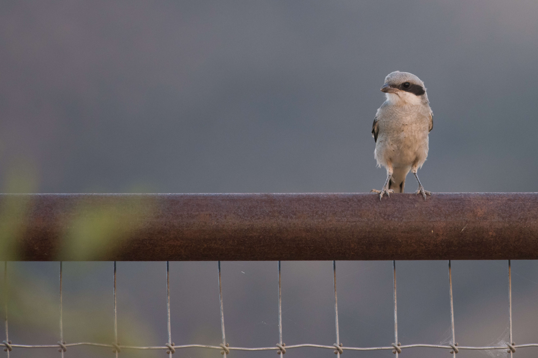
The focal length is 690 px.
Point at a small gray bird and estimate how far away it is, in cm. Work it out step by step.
Pixel: (402, 131)
Edge pixels: (398, 192), (405, 72)
Size in the image = √((405 - 398)² + (192 - 72)²) = 120 px
Actual size ≈ 14.0 cm
Depth = focal length · actual size / size in the image = 690 · 14.0 / 120 = 80.5 cm
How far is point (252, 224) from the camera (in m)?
0.480
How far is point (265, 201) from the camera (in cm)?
48.4
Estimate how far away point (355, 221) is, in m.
0.482
